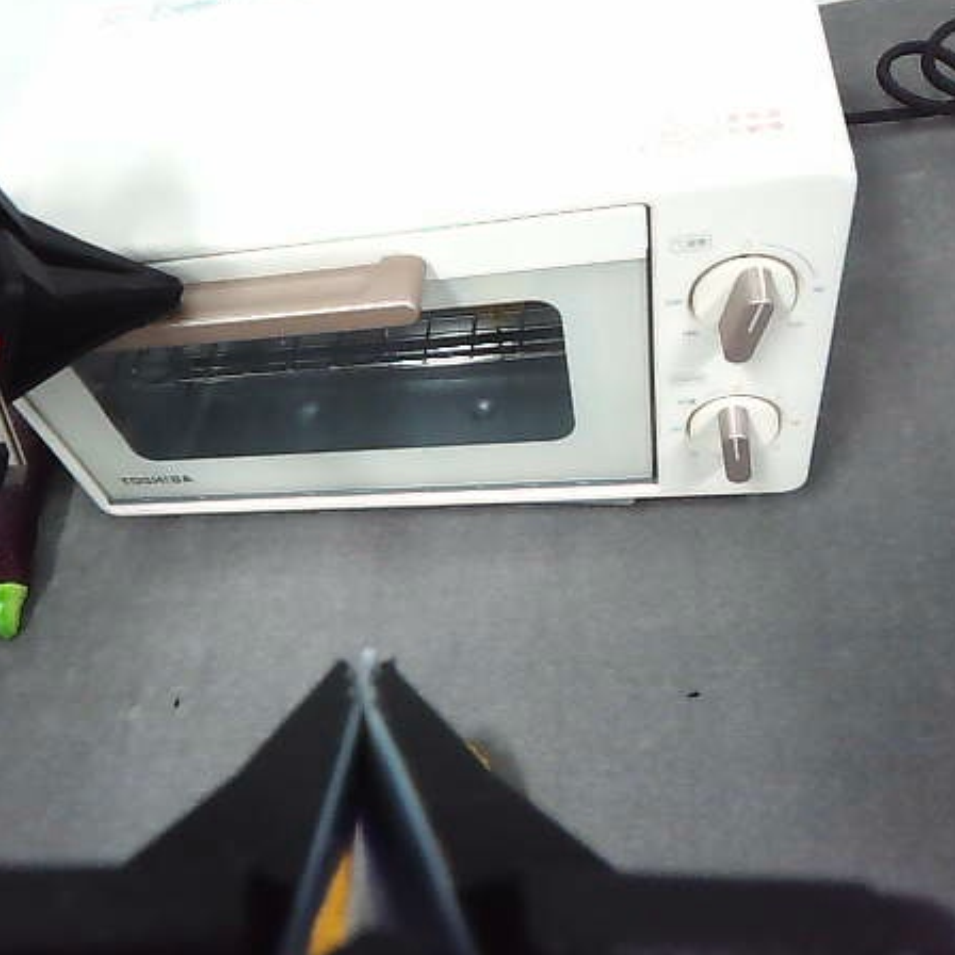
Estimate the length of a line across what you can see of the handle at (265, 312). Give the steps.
Real size ≈ 2.4 cm
Endpoints: (262, 277), (268, 338)
Size in pixels = √((268 − 262)² + (338 − 277)²) = 61 px
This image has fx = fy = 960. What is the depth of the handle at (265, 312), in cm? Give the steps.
Depth = focal length × real size ÷ size in pixels = 960 × 2.4 ÷ 61 = 37.8 cm
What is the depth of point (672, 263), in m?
0.343
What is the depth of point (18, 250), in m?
0.336
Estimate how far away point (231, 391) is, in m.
0.467
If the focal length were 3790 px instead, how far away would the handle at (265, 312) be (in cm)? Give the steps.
Depth = focal length × real size ÷ size in pixels = 3790 × 2.4 ÷ 61 = 149.1 cm
